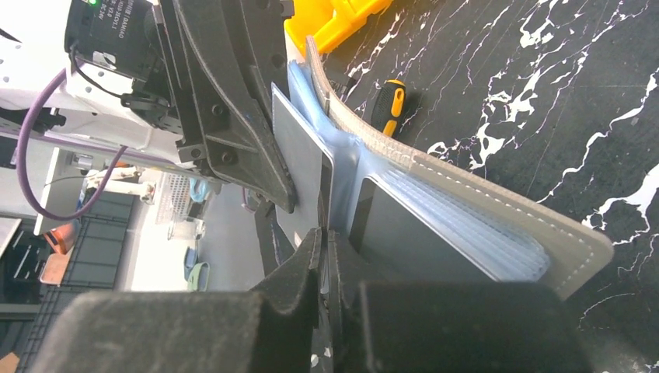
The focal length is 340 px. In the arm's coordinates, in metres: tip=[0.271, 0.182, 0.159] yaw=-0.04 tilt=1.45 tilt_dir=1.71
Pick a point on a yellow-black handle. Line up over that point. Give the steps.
Yellow-black handle: at (390, 100)
Going straight down, the gripper lands at: (507, 274)
Offset right in the picture ≈ -0.060 m
Offset up in the picture ≈ 0.182 m
Picture right, in the arm's axes = (cos(yaw), sin(yaw)) = (cos(-0.04), sin(-0.04)) = (0.999, -0.040)
Picture up, in the arm's axes = (-sin(yaw), cos(yaw)) = (0.040, 0.999)
Move = offset right * picture right + offset up * picture up = -0.060 * (0.999, -0.040) + 0.182 * (0.040, 0.999) = (-0.053, 0.184) m
Target = tip + move = (0.271, 0.182) + (-0.053, 0.184) = (0.218, 0.366) m
Length of the move = sqrt((-0.053)^2 + 0.184^2) = 0.191 m
Already lined up (within 0.02 m)? 0.191 >= 0.02, so no
